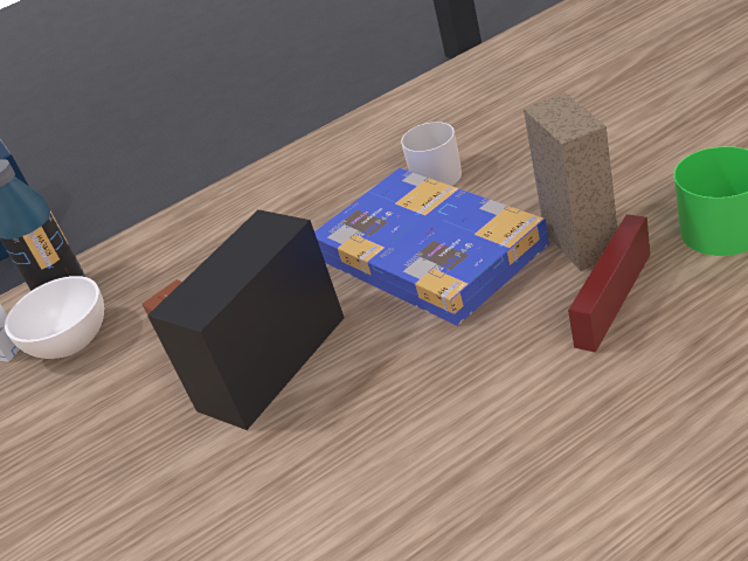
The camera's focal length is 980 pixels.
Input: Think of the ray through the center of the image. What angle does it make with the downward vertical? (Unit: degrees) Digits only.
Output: 53
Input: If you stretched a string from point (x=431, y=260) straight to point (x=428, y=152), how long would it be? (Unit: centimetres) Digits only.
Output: 15
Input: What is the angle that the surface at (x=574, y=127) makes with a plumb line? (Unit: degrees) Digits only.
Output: 90
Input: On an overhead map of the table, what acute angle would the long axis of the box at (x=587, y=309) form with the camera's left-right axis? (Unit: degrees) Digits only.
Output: 58
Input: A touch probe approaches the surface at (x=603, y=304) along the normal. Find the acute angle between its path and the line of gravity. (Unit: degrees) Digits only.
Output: 89
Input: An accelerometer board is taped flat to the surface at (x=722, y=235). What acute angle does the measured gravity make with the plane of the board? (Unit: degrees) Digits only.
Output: 3
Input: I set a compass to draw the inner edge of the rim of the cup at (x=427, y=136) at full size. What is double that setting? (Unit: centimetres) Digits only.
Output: 5
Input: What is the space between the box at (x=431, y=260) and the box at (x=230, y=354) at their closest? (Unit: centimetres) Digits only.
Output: 4
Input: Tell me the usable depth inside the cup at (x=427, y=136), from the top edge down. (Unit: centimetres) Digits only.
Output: 4
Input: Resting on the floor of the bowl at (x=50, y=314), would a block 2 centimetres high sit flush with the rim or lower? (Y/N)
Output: Y.
